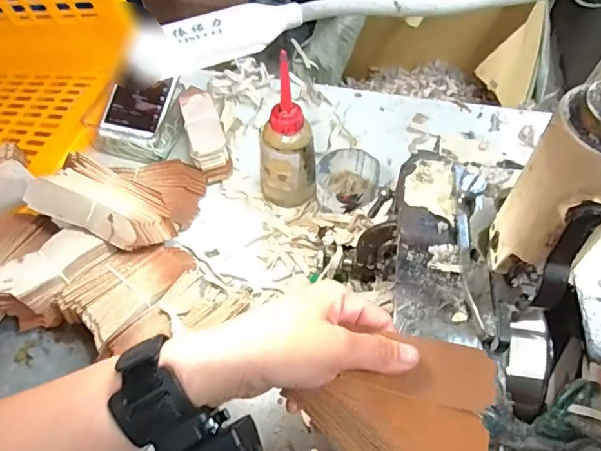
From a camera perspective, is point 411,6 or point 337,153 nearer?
point 411,6

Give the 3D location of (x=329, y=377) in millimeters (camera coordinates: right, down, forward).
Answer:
(16, 83, 261)

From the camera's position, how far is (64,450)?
233mm

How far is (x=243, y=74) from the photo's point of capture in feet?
2.19

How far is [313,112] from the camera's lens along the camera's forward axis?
2.092 feet

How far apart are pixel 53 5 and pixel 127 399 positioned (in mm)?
620

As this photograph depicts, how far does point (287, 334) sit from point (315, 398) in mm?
45

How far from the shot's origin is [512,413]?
1.017ft

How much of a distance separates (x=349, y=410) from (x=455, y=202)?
7.58 inches

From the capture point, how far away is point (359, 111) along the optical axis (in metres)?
0.64

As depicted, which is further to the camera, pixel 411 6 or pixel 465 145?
pixel 465 145

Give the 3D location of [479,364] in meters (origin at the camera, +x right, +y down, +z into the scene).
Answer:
(0.107, 0.084, 0.287)

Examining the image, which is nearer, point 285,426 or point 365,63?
point 285,426

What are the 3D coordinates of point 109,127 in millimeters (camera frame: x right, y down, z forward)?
(-228, -117, 572)

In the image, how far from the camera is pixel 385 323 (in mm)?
296

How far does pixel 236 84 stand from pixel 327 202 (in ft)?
0.79

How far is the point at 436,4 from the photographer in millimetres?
247

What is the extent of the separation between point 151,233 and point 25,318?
0.458ft

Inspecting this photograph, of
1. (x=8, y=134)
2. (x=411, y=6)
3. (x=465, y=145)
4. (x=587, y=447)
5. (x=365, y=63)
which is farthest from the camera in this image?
(x=365, y=63)

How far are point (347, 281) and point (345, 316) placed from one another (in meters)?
0.21

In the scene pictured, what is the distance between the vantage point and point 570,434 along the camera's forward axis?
0.31m

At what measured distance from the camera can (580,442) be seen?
0.30 m

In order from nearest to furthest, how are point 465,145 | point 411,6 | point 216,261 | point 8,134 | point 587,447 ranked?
point 411,6, point 587,447, point 465,145, point 216,261, point 8,134
